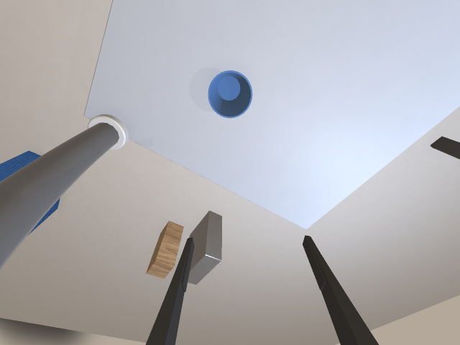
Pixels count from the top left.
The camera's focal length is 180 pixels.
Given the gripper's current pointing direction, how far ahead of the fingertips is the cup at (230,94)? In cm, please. about 38.7 cm
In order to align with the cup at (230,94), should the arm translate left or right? left
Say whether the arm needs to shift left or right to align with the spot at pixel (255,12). right
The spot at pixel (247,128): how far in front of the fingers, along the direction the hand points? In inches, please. about 15.4 in
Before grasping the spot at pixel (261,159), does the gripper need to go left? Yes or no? no
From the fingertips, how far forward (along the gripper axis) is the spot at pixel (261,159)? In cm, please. about 39.2 cm
